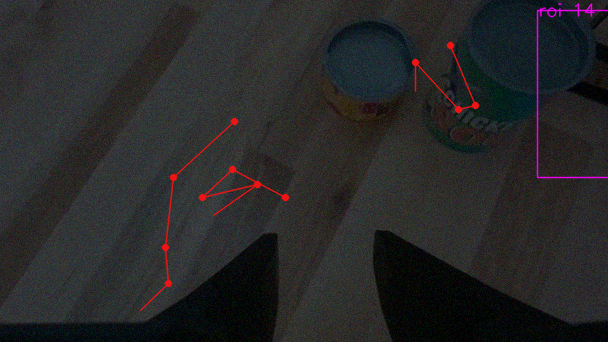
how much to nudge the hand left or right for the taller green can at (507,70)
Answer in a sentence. The left/right displacement of the taller green can at (507,70) relative to the tool tip is 104 mm right.
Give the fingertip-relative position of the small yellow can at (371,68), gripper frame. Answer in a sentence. Relative to the gripper's fingertips, the small yellow can at (371,68) is positioned 44 mm right, 42 mm up and 172 mm forward.
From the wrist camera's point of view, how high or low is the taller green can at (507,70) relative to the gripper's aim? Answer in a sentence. The TCP, moving up or down in the tool frame to center on the taller green can at (507,70), needs to go 45 mm up.
